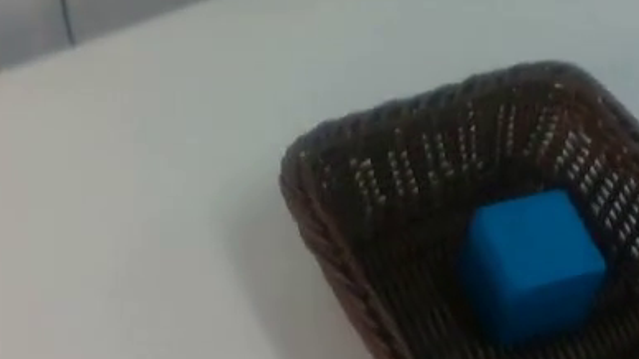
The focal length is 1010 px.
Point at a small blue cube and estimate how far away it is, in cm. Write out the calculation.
Pixel: (531, 261)
Edge pixels: (510, 200), (554, 333)
Size in the image = √((554 - 510)² + (333 - 200)²) = 140 px
True size ≈ 7.0 cm
Distance = focal length × true size / size in the image = 1010 × 7.0 / 140 = 50.5 cm
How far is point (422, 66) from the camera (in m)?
0.64
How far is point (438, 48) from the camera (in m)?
0.66
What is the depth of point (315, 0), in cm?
67.4
